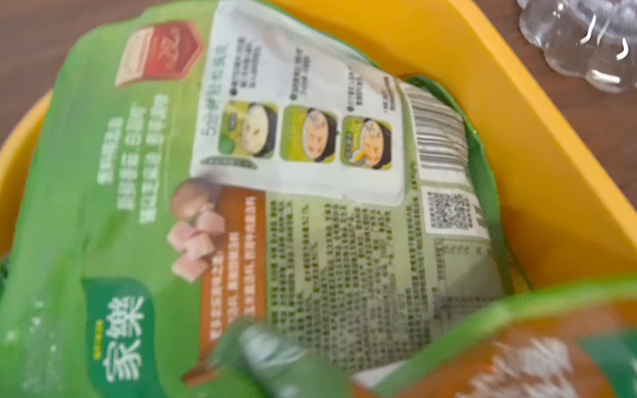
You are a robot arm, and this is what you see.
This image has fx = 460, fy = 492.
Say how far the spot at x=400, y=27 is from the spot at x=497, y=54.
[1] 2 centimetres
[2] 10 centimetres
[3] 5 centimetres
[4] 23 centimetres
3
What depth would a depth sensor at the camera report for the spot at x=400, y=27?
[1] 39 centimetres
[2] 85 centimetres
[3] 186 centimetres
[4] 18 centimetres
4
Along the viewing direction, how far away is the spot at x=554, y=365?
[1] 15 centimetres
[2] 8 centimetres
2
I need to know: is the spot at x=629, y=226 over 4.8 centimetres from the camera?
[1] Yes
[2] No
1
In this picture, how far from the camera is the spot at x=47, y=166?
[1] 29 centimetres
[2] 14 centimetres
2
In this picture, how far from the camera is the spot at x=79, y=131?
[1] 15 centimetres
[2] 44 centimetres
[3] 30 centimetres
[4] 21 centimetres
1
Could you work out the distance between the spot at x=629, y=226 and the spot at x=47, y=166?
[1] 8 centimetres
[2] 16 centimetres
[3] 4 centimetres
2
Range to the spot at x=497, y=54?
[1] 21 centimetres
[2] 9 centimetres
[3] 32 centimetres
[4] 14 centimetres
4
